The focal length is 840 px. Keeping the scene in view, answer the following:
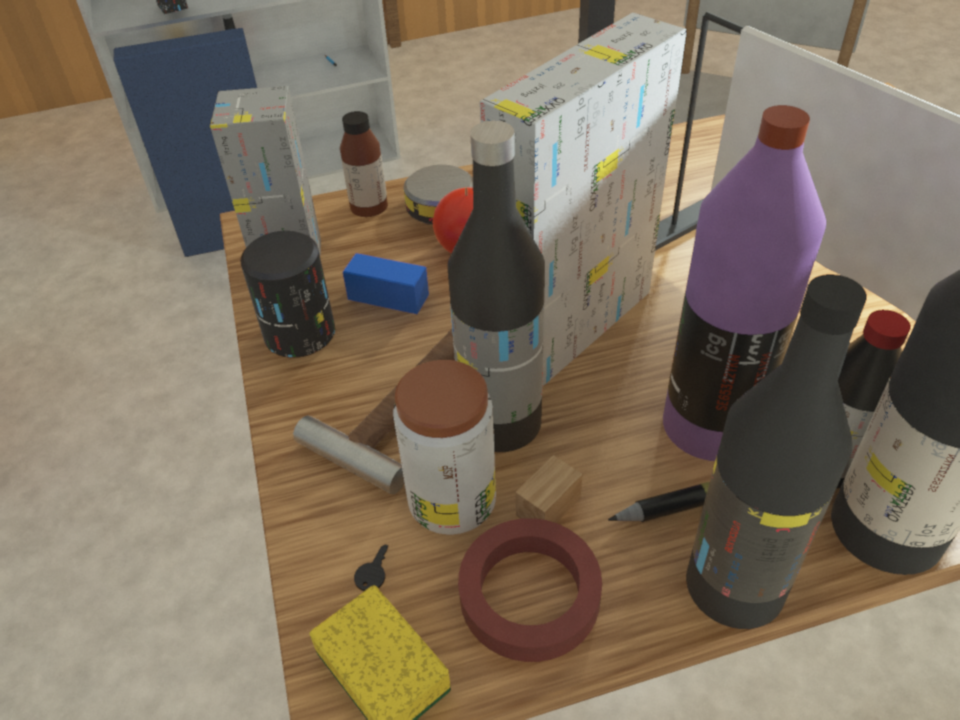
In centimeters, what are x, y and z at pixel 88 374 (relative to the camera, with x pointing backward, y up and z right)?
(-217.4, -3.7, -101.0)

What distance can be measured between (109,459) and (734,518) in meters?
1.76

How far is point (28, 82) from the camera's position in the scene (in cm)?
308.3

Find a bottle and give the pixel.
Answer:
[777,467]

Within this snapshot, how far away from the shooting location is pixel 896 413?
57.7 centimetres

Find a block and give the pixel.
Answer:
(386, 283)

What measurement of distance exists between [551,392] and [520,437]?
76 millimetres

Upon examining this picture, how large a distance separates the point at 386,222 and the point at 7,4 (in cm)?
263.4

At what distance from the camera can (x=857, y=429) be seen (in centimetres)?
66.5

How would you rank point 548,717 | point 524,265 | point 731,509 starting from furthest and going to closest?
1. point 548,717
2. point 524,265
3. point 731,509

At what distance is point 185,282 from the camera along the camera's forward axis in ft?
7.95

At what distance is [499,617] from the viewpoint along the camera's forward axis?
2.039ft

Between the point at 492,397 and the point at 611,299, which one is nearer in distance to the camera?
the point at 492,397

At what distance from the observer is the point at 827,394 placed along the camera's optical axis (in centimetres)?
48.1

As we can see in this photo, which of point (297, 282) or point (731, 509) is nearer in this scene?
point (731, 509)

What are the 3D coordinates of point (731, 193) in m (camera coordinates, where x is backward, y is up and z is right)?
(-0.585, 0.116, 0.174)

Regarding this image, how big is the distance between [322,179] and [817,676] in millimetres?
2040

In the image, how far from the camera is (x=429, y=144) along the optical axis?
289.8 cm

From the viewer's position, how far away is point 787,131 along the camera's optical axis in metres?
0.55
